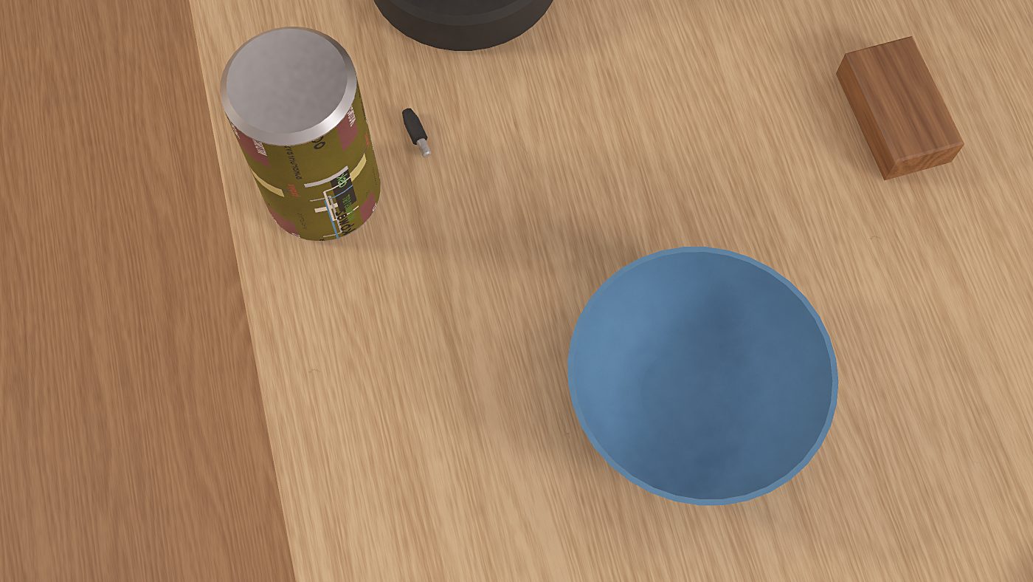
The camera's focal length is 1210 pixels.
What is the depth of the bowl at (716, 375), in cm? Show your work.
Actual span ≈ 13.5 cm
Opposite edges: (568, 375), (837, 375)
Span in pixels = 837 − 568 = 269 px
Depth = focal length × actual span / span in pixels = 1210 × 13.5 / 269 = 60.7 cm
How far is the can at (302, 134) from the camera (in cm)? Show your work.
Actual span ≈ 6.4 cm
Opposite edges: (246, 160), (363, 107)
Span in pixels = √((363 − 246)² + (160 − 107)²) = 128 px
Depth = focal length × actual span / span in pixels = 1210 × 6.4 / 128 = 60.5 cm
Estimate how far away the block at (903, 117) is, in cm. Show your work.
Actual span ≈ 7.8 cm
Opposite edges: (871, 46), (927, 169)
Span in pixels = √((927 − 871)² + (169 − 46)²) = 135 px
Depth = focal length × actual span / span in pixels = 1210 × 7.8 / 135 = 69.9 cm
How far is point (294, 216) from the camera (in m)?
0.650
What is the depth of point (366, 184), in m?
0.652
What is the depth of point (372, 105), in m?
0.715
